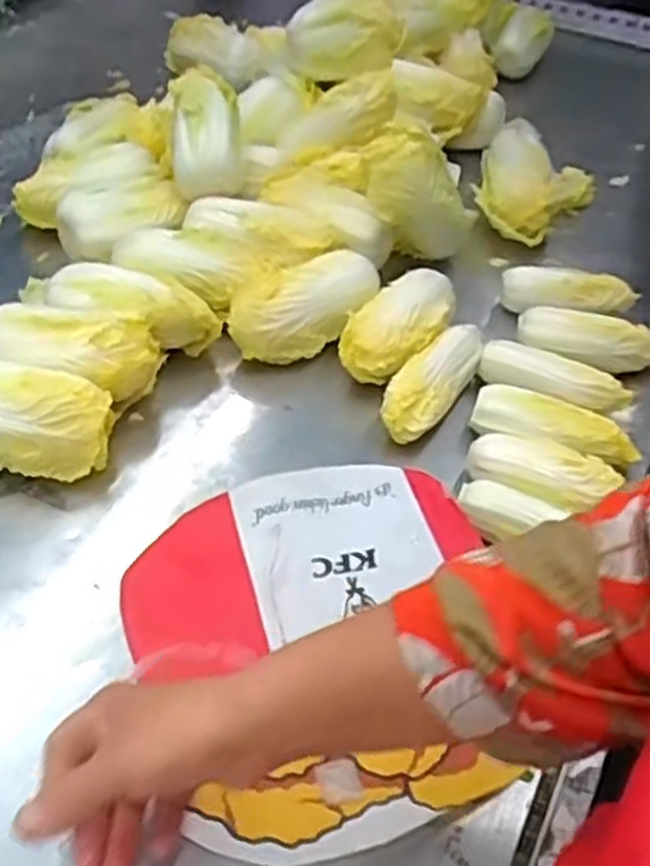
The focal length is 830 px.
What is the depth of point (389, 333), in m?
0.686
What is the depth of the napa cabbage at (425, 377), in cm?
67.7
